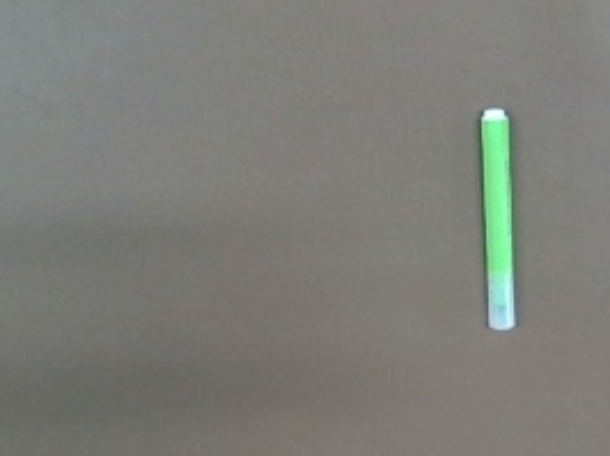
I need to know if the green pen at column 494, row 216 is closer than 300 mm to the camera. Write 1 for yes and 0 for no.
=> 0
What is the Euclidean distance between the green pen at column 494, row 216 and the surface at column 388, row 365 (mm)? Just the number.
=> 114
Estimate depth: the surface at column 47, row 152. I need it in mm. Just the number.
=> 562
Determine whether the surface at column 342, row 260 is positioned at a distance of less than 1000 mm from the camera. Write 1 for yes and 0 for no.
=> 1
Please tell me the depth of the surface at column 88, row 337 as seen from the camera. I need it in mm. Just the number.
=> 578
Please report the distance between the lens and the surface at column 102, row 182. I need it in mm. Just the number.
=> 560
